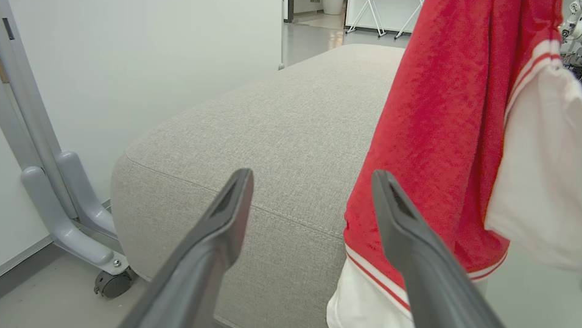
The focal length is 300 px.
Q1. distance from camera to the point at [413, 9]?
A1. 306.8 centimetres

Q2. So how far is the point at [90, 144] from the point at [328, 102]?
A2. 53.2 centimetres

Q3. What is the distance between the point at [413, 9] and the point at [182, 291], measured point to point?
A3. 367.8 centimetres

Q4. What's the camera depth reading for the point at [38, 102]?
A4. 56.1 centimetres

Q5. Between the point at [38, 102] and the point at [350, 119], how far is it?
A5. 57.8 centimetres

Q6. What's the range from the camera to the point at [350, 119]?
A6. 48.6 centimetres

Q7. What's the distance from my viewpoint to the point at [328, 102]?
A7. 54.1 centimetres

